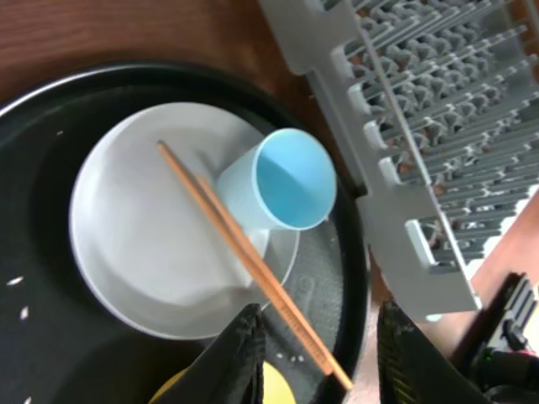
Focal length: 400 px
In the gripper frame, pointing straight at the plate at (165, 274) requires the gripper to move down.
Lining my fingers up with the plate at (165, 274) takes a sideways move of 12 cm to the left.
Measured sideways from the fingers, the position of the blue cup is 4 cm to the left.
